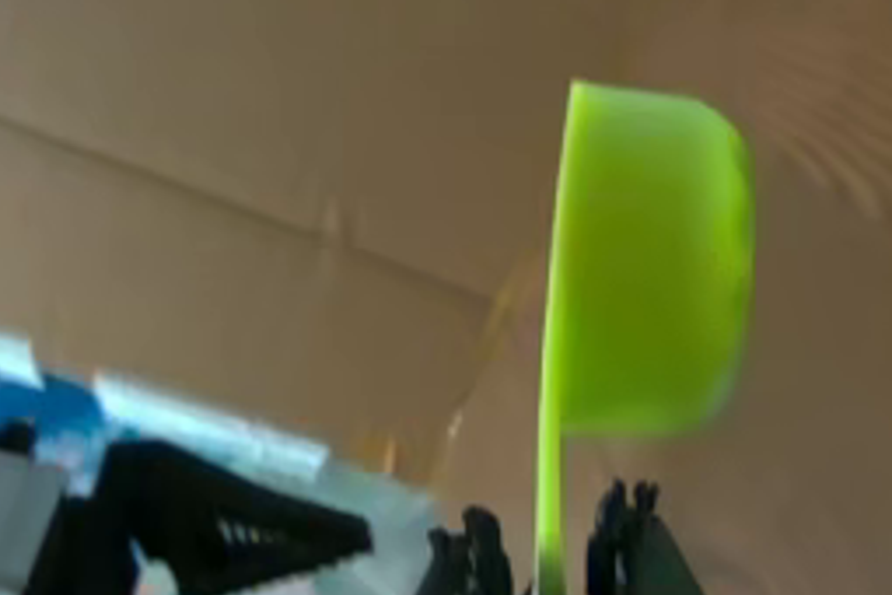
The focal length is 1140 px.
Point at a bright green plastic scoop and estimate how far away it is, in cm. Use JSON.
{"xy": [652, 187], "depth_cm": 12.2}
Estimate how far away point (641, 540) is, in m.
0.083
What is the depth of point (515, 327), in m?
1.055
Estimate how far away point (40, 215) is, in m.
1.007
